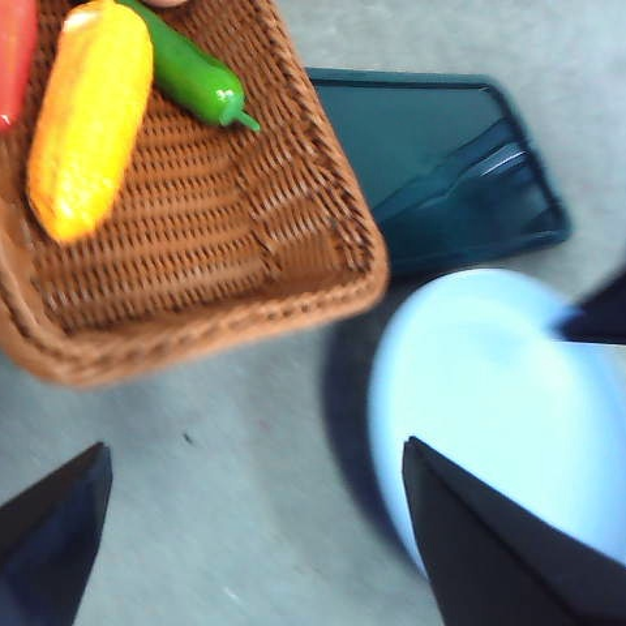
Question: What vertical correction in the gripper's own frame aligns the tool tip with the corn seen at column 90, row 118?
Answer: In the end effector's frame, the vertical correction needed to align with the corn seen at column 90, row 118 is 6.0 cm up.

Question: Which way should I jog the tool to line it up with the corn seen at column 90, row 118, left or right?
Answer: Left, I think.

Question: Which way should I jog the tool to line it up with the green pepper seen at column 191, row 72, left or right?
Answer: Left, I think.

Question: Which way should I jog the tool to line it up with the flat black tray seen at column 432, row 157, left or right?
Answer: Right, I think.

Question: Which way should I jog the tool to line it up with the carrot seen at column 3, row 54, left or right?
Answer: Left, I think.

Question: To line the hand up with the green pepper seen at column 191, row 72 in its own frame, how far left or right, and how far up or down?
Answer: You'd move 3.9 cm to the left and 8.1 cm up.

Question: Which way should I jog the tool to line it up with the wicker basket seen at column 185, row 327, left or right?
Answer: Left, I think.

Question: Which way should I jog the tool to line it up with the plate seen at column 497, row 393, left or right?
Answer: Right, I think.

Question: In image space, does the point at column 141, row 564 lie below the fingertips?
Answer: Yes.

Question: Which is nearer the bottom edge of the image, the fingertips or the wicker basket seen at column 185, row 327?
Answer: The fingertips are nearer the bottom of the image than the wicker basket seen at column 185, row 327.

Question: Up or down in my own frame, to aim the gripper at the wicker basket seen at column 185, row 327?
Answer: It's down.

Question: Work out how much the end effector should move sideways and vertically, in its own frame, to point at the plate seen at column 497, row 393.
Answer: To line the gripper up with the plate seen at column 497, row 393 in its own frame, it should move 15.9 cm to the right and 11.8 cm down.

